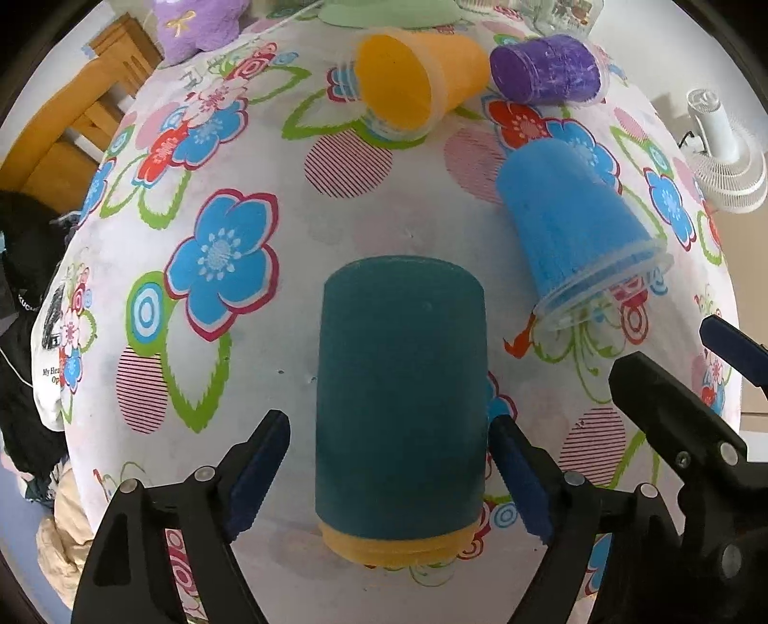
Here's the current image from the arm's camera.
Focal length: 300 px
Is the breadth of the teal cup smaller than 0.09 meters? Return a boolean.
True

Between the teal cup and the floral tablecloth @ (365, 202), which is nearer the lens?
The teal cup.

